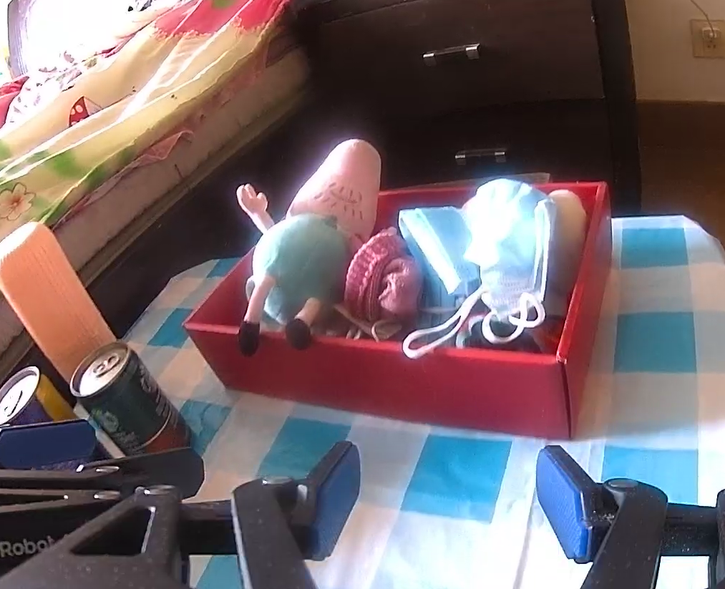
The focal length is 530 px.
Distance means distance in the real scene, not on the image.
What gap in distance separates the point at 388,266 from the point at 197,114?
0.492 metres

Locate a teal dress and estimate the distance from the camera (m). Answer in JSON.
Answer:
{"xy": [300, 258], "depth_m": 0.357}

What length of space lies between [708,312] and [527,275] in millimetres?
144

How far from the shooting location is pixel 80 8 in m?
1.359

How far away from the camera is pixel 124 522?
79 mm

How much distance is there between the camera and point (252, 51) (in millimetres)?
750

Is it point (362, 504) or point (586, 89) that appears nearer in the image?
point (362, 504)

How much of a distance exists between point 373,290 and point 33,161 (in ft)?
1.649

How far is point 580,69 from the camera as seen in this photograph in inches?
27.37

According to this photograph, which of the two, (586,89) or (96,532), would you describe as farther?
(586,89)

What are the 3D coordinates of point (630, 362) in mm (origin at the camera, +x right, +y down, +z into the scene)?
(168, 42, 304)

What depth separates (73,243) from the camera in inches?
21.48

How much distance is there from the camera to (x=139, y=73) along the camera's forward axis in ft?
2.626

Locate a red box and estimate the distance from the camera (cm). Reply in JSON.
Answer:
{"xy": [400, 383], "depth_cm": 30.9}

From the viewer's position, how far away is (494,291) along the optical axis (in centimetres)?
28.9

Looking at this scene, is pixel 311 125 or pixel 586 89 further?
pixel 311 125

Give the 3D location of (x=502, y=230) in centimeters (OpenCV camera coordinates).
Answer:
(8.2, -3.8, 30.7)

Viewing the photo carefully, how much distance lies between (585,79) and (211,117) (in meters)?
0.549

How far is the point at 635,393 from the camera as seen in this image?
285 millimetres
